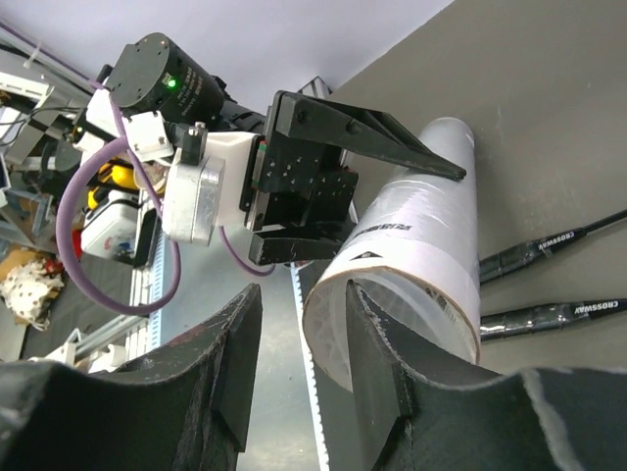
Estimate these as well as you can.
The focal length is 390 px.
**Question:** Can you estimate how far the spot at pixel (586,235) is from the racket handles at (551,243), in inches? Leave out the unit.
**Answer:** 1.3

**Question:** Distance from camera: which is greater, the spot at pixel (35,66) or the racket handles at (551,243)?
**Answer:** spot at pixel (35,66)

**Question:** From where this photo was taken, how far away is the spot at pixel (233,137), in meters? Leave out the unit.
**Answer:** 0.228

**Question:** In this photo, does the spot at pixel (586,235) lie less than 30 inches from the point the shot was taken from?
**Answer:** Yes

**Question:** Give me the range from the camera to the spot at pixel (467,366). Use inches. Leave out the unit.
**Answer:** 2.9

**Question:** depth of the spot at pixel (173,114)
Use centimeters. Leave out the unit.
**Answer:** 25.1

